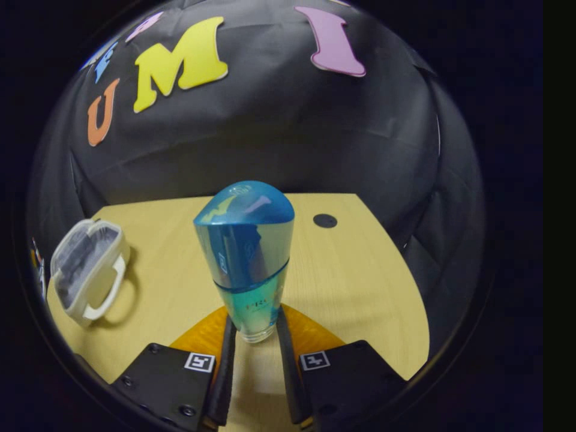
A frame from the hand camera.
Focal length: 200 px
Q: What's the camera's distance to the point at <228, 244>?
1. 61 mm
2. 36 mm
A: 1
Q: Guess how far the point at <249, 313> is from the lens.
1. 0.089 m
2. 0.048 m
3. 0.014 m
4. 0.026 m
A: 1
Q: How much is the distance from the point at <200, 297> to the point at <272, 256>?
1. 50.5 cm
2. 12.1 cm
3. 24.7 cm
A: 3
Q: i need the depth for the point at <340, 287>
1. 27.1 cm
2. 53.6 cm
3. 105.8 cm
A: 1
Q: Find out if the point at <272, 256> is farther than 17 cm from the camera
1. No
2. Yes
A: 1
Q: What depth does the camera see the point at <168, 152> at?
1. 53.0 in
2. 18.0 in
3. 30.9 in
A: 2
